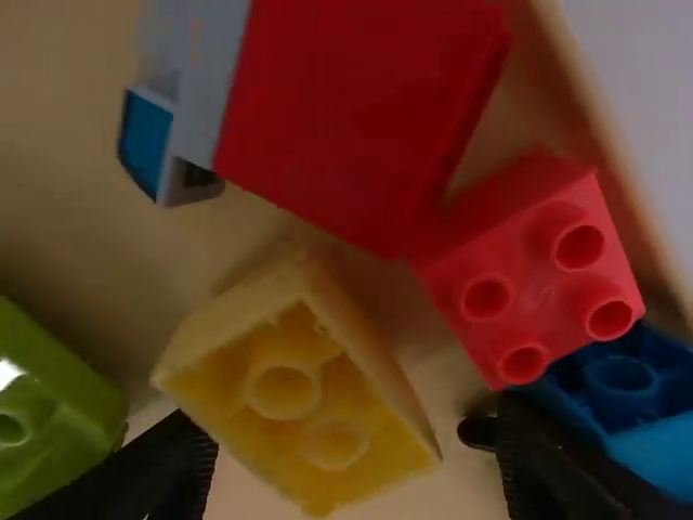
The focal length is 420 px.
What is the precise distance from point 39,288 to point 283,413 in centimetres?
6.4

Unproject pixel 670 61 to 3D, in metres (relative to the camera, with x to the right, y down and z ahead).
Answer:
(0.061, -0.039, 0.082)

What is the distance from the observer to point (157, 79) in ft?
0.222

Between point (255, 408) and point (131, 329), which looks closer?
point (255, 408)

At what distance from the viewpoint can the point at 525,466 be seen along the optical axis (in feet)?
0.263

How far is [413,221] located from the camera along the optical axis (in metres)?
0.063

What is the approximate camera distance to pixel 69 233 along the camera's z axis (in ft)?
0.289

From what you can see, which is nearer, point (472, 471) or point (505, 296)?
point (505, 296)

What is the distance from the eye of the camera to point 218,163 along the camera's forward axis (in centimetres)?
6.6

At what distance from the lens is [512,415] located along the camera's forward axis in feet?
0.278

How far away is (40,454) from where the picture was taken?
0.265ft

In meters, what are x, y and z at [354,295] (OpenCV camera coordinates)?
(0.000, 0.007, 0.097)

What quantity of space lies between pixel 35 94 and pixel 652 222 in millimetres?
128

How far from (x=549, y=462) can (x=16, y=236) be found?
0.112 meters

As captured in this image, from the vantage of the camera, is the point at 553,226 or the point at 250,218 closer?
the point at 553,226

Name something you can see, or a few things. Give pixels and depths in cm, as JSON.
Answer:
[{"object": "red block", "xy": [531, 271], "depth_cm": 7.2}, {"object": "green block", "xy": [43, 411], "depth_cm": 8.1}]

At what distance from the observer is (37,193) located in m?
0.084

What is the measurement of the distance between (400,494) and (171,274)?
0.307 ft
